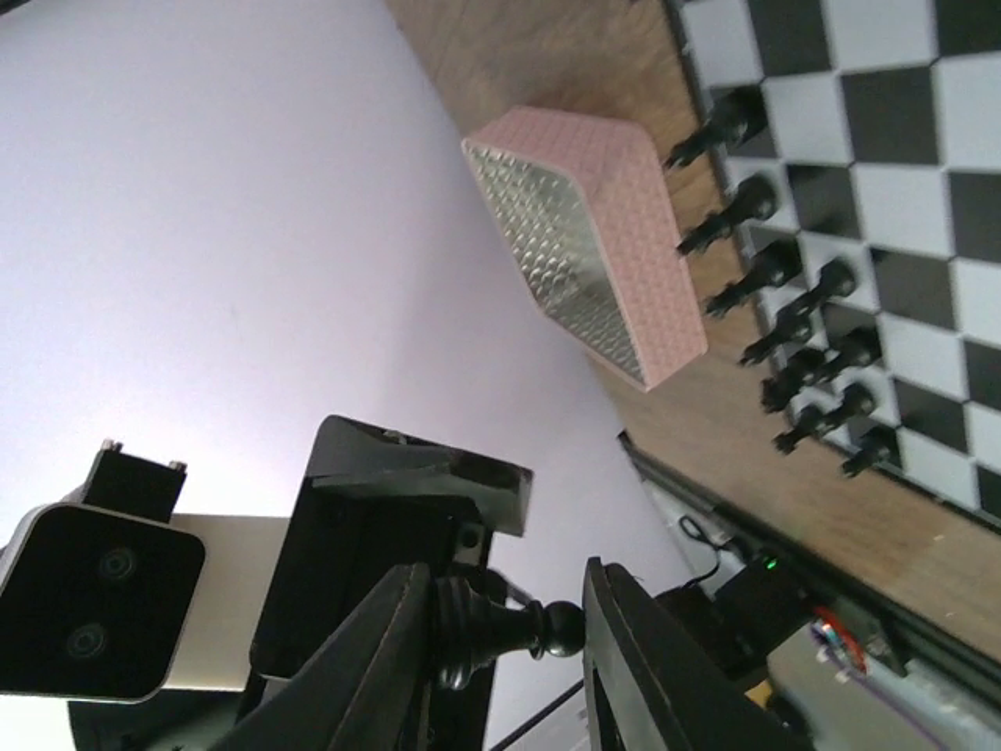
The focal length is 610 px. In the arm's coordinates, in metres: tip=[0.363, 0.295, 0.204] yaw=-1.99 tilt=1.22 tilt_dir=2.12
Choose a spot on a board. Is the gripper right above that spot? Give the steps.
Board: pixel (878, 149)
Going straight down, the gripper lands at: (507, 595)
Offset right in the image: about -0.044 m (measured parallel to the ground, though from here the point appears right of the landing spot)
Offset up in the image: about -0.072 m (measured parallel to the ground, though from here the point appears above the landing spot)
Image right, in the arm's axes = (cos(yaw), sin(yaw)) = (cos(-1.99), sin(-1.99)) = (-0.407, -0.913)
Image up, in the arm's axes = (-sin(yaw), cos(yaw)) = (0.913, -0.407)
Move = offset right * image right + offset up * image up = -0.044 * (-0.407, -0.913) + (-0.072) * (0.913, -0.407) = (-0.048, 0.069) m
New position = tip + move = (0.363, 0.295) + (-0.048, 0.069) = (0.315, 0.364) m
Distance to move = sqrt((-0.048)^2 + 0.069^2) = 0.084 m
Lined up (within 0.02 m)? 0.084 >= 0.02, so no
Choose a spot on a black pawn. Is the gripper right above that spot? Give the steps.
Black pawn: pixel (756, 202)
Going straight down, the gripper lands at: (507, 595)
Offset right in the image: about -0.064 m (measured parallel to the ground, though from here the point appears right of the landing spot)
Offset up in the image: about -0.124 m (measured parallel to the ground, though from here the point appears above the landing spot)
Image right, in the arm's axes = (cos(yaw), sin(yaw)) = (cos(-1.99), sin(-1.99)) = (-0.407, -0.913)
Image up, in the arm's axes = (-sin(yaw), cos(yaw)) = (0.913, -0.407)
Move = offset right * image right + offset up * image up = -0.064 * (-0.407, -0.913) + (-0.124) * (0.913, -0.407) = (-0.087, 0.109) m
New position = tip + move = (0.363, 0.295) + (-0.087, 0.109) = (0.276, 0.404) m
Distance to move = sqrt((-0.087)^2 + 0.109^2) = 0.139 m
Lined up (within 0.02 m)? 0.139 >= 0.02, so no
